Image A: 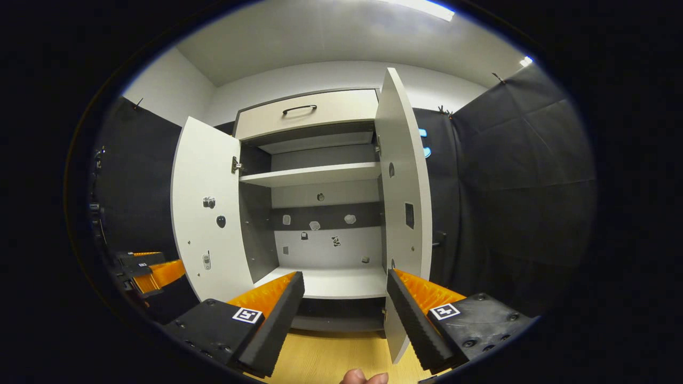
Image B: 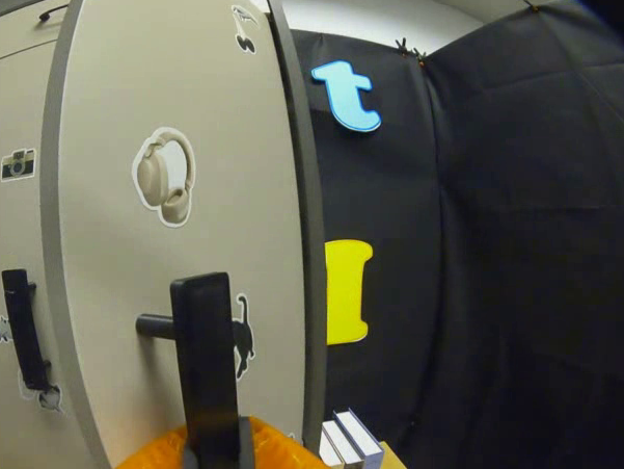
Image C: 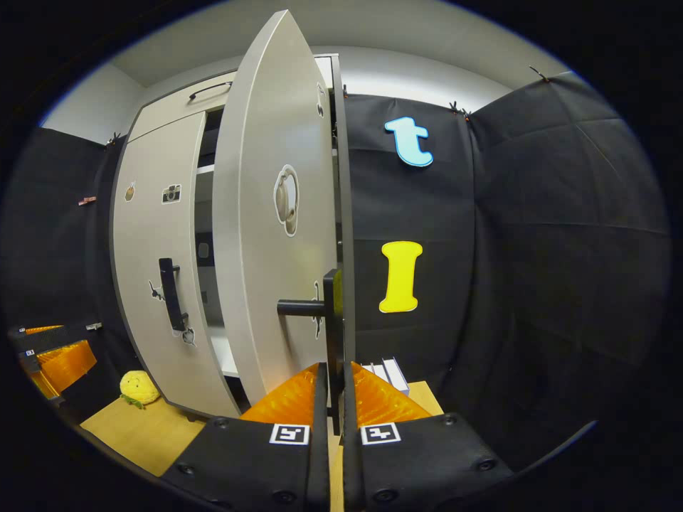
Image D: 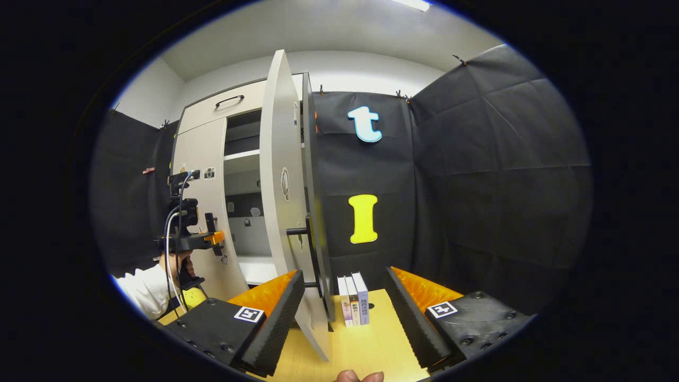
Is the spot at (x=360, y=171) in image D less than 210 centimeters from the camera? Yes.
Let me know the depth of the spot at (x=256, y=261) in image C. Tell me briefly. Maybe 11.9 centimeters.
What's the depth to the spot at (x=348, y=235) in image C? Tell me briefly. 32.0 centimeters, roughly.
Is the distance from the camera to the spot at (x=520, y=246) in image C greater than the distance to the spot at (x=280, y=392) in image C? Yes.
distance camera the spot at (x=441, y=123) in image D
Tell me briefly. 74.8 centimeters, roughly.
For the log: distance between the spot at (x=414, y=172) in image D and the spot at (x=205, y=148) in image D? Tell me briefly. Just about 109.7 centimeters.
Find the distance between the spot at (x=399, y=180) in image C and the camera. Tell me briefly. Depth: 83.7 centimeters.
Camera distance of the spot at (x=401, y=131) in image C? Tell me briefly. 82.9 centimeters or so.
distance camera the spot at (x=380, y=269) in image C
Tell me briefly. About 84.0 centimeters.
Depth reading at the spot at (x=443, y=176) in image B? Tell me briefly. The depth is 103.4 centimeters.
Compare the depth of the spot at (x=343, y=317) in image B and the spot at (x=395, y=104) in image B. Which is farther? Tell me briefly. The more distant is the spot at (x=395, y=104) in image B.
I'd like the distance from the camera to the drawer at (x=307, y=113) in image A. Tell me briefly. Looks like 48.1 centimeters.
